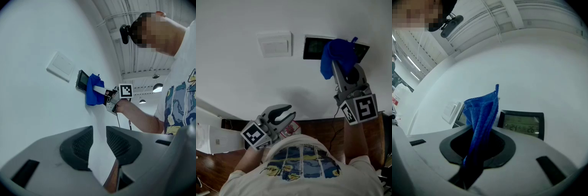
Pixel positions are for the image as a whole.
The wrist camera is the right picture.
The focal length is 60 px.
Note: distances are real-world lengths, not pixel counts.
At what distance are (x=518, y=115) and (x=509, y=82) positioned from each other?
0.108 metres

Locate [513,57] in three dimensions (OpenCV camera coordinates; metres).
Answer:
(0.125, -0.204, 0.255)

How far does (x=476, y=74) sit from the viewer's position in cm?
28.6

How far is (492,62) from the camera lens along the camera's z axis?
12.02 inches

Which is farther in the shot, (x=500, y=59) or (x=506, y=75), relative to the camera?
(x=500, y=59)

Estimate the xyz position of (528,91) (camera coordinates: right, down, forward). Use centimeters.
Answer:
(9.7, -1.7, 13.6)

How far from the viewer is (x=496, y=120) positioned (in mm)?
122

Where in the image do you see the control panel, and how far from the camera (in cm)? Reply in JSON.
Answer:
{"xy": [522, 124], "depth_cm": 9.6}

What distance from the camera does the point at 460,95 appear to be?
0.234 metres

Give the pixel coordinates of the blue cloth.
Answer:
(482, 118)

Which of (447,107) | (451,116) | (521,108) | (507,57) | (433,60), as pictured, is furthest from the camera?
(433,60)

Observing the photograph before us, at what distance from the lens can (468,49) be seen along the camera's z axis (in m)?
0.898

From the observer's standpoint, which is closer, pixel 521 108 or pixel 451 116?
pixel 521 108

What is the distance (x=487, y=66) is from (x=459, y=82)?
19.1 cm

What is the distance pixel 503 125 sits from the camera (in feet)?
0.352

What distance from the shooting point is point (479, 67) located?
31.8cm

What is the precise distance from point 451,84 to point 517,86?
397mm

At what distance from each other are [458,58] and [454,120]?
1461 millimetres

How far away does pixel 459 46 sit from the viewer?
110.6cm
